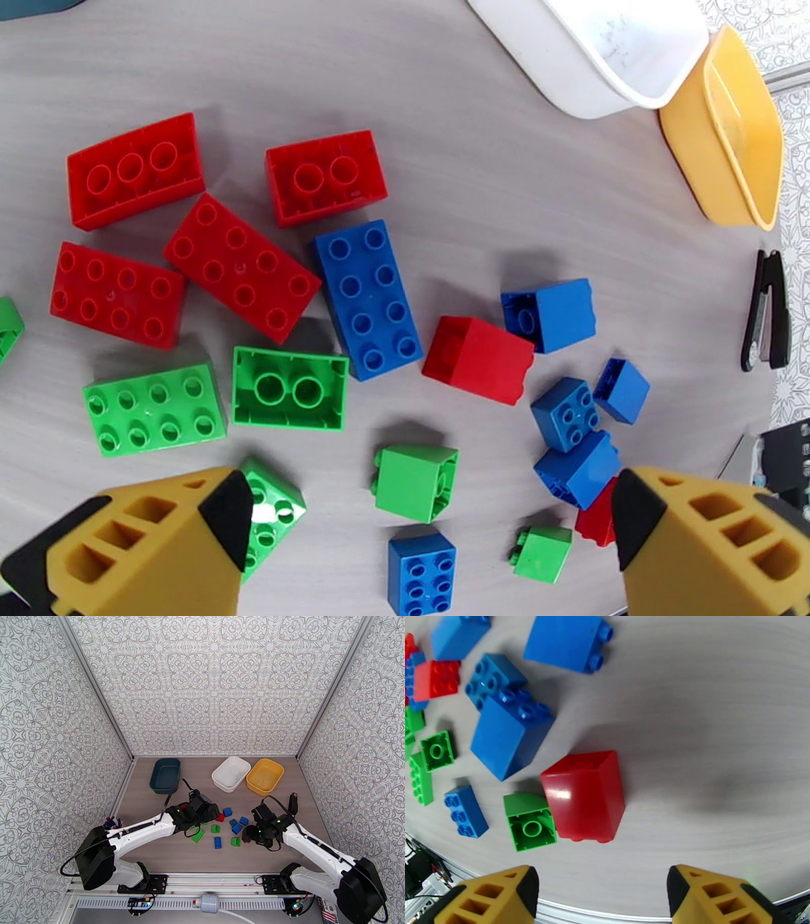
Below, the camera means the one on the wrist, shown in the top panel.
> How wide is the long blue brick at (367,300), so I know how far to open the claw?
about 3.3 cm
> how long is the thing, the long blue brick at (367,300)
about 6.4 cm
> What's the distance from my viewpoint to the long blue brick at (367,300)?
about 18.0 cm
